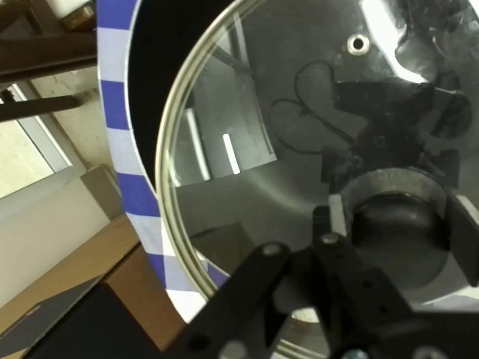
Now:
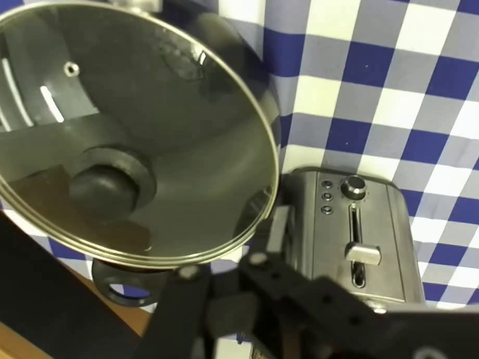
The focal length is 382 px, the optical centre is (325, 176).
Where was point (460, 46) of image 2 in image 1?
out of view
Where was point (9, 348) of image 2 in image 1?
out of view
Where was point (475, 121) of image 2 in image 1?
out of view
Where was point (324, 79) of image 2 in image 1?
out of view
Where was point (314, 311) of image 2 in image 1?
on the gripper
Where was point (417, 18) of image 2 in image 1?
out of view
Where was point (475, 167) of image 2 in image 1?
out of view
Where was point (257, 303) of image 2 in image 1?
on the gripper
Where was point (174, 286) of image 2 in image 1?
on the gripper
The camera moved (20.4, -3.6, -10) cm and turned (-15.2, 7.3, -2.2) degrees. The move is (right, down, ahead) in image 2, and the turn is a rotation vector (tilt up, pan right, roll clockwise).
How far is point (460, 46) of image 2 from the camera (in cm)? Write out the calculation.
Same point in image 1: out of view, so can't triangulate
Estimated depth ≈ 36.4 cm
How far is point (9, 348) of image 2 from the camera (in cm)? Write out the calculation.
Same point in image 1: out of view, so can't triangulate
Estimated depth ≈ 68.9 cm
